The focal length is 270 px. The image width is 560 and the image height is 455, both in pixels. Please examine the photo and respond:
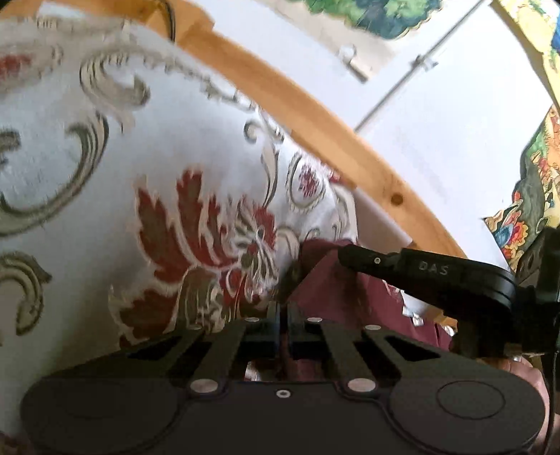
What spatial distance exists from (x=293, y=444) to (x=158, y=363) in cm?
4.7

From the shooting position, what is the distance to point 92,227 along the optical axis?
0.281ft

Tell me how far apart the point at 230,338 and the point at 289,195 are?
7.52 inches

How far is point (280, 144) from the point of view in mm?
262

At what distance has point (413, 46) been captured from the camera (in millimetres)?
335

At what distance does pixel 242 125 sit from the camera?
211 mm

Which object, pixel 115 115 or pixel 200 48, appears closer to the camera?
pixel 115 115

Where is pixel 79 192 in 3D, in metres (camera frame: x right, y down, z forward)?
(-0.079, -0.015, 0.084)

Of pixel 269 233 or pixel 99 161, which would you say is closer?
pixel 99 161

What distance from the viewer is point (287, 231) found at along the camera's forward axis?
25.5cm

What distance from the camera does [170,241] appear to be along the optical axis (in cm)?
12.1

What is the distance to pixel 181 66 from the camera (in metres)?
0.176

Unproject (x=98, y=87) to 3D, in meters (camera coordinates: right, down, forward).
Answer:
(-0.095, -0.075, 0.103)

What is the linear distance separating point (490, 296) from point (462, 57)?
0.460 meters

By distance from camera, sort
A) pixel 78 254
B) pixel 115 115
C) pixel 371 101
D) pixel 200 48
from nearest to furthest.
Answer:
pixel 78 254 < pixel 115 115 < pixel 200 48 < pixel 371 101

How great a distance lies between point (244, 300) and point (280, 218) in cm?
9.4

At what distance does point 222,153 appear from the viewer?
181 millimetres

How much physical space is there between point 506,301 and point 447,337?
0.360 m

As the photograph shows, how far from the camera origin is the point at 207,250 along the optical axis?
151 mm

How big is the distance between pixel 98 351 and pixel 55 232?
0.155ft

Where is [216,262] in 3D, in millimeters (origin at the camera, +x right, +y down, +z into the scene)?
(-38, 21, 159)

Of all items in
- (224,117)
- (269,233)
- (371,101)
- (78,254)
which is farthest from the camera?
(371,101)

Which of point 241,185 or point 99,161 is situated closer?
point 99,161
